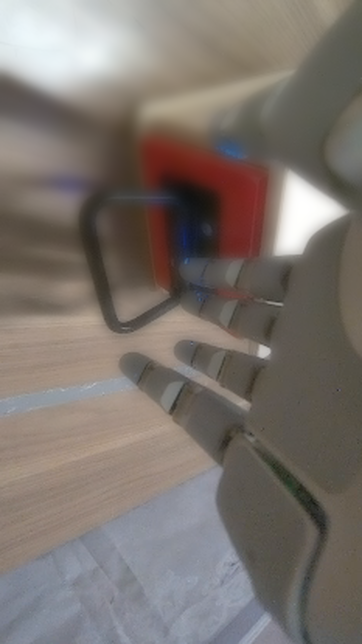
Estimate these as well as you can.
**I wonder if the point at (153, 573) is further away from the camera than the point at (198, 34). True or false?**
True.

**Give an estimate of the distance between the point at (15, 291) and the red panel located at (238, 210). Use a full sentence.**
Going straight from the point at (15, 291) to the red panel located at (238, 210) covers 5.6 inches.

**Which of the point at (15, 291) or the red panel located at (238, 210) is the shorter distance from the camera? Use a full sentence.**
Between the red panel located at (238, 210) and the point at (15, 291), the nearer to the camera turns out to be the red panel located at (238, 210).

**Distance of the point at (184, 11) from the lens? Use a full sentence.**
The picture puts the point at (184, 11) at a depth of 7.6 inches.

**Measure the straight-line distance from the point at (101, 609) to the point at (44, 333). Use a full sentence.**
Measured in 3D, the distance from the point at (101, 609) to the point at (44, 333) is 14.3 inches.

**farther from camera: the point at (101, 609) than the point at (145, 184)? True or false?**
True.

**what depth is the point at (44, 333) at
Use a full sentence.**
The distance from the camera to the point at (44, 333) is 10.2 inches.

